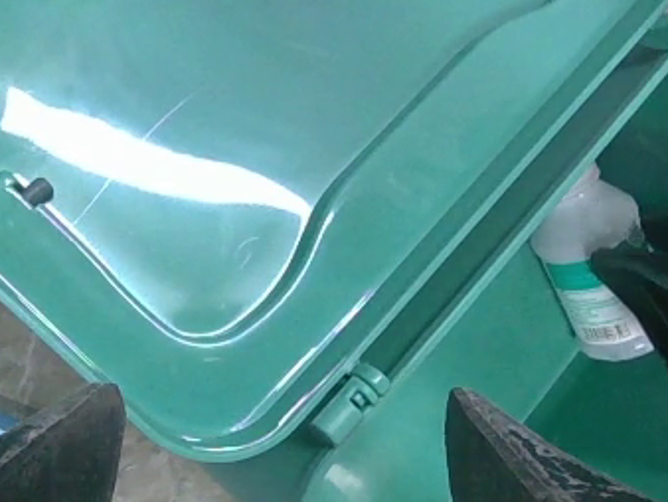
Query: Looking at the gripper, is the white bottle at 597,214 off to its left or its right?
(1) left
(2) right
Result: 2
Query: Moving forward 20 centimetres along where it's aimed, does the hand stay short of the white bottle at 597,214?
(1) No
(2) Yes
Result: 1
